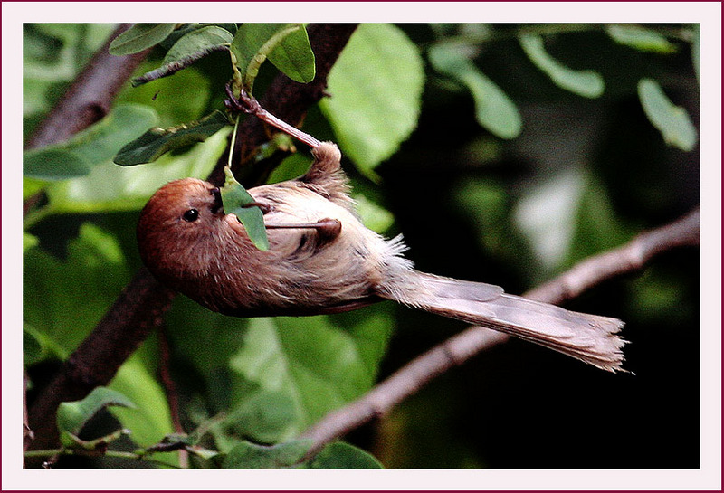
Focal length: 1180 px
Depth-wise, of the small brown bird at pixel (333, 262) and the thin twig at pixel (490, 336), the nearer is the small brown bird.
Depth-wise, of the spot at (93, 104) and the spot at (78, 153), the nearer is the spot at (78, 153).
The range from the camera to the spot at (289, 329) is thirty-five centimetres.
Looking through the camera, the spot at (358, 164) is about thirty-three centimetres away.
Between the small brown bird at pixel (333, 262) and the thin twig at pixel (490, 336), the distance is nine centimetres.
